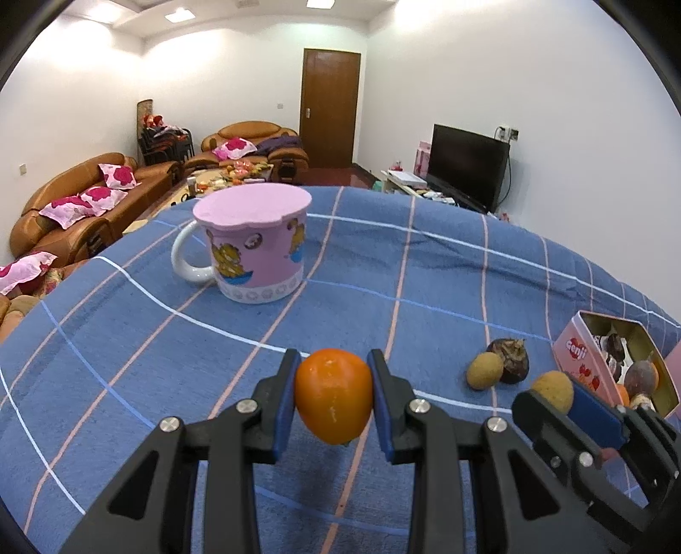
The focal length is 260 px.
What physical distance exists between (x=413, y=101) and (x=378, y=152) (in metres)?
1.038

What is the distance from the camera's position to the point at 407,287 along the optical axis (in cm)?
24.5

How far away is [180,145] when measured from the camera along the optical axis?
2743 mm

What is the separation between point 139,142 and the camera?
8.116ft

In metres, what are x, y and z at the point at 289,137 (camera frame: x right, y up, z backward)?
(-0.566, 2.017, -2.966)

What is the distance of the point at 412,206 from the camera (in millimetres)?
280

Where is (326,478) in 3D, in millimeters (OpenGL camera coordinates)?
(-3, -98, -112)

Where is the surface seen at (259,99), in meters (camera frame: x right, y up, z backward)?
(-1.091, 2.851, -2.999)

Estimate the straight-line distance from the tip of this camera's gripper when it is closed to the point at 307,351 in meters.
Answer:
0.053

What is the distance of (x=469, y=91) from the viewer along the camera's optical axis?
130.3 cm

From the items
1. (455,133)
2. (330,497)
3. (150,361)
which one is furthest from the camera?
(455,133)

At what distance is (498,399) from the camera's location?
0.154m

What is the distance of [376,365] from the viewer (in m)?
0.104

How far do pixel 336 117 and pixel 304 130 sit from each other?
0.550 metres

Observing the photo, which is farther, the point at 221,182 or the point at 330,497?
the point at 221,182

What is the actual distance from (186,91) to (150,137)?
0.923 m

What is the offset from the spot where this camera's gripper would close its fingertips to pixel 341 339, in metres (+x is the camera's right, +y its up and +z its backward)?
(0.007, -0.001, -0.061)

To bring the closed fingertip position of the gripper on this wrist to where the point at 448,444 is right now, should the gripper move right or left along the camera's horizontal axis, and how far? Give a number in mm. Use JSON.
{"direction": "right", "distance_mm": 33}

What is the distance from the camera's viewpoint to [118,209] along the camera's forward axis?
58.86 inches

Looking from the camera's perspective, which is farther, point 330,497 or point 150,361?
point 150,361

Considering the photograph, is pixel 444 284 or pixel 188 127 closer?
pixel 444 284

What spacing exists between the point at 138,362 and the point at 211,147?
3.706m

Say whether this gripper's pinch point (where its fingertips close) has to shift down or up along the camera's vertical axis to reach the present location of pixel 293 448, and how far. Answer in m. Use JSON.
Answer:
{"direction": "down", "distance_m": 0.051}

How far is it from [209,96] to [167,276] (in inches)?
164.76

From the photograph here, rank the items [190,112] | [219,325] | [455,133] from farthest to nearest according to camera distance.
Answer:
[190,112] > [455,133] > [219,325]

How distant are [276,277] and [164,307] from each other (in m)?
0.109

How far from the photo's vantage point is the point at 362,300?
230 millimetres
